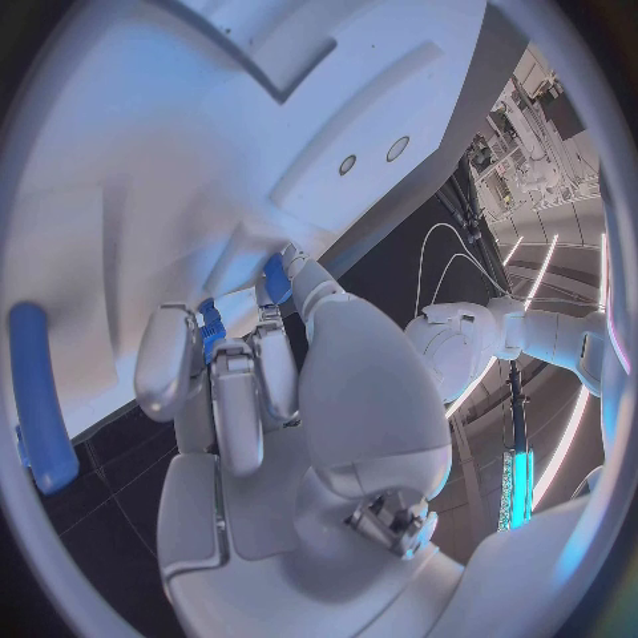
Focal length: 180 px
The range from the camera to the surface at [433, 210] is 54.3 cm.
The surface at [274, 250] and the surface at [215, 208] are 6.2 cm apart.
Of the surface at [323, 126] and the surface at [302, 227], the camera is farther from the surface at [302, 227].
